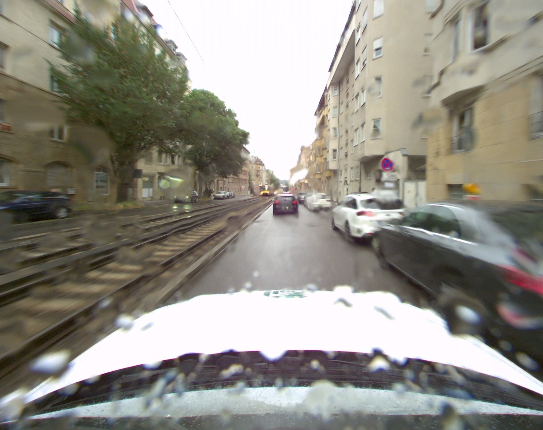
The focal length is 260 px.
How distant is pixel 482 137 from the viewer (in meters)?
8.17

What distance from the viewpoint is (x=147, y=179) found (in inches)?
1300

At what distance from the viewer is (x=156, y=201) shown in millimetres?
31237

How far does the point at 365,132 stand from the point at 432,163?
744 centimetres

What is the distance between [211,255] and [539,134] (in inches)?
357

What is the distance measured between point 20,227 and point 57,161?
33.2 feet

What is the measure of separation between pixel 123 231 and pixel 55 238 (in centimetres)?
231

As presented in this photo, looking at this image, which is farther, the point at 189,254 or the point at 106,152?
the point at 106,152

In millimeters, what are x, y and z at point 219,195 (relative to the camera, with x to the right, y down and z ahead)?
(-9610, -3659, 48812)

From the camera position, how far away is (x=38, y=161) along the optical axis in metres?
17.5

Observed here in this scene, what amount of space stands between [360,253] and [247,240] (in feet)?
11.7

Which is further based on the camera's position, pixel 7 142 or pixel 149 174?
pixel 149 174

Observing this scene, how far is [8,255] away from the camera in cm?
689

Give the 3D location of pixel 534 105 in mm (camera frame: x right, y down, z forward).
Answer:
(7215, -2950, 6625)

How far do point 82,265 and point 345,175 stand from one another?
26.9 metres

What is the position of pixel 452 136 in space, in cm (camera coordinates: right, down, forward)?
(728, -312, 999)

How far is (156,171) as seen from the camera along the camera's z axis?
1299 inches

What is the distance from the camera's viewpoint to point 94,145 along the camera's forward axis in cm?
2228

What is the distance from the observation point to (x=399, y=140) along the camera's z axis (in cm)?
1656

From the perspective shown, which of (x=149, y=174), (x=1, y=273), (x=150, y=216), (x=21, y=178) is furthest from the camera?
(x=149, y=174)

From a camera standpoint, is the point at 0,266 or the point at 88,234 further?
the point at 88,234

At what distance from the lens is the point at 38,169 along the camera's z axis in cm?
1754

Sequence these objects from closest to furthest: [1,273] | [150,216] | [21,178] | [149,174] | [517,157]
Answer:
[1,273] → [517,157] → [150,216] → [21,178] → [149,174]
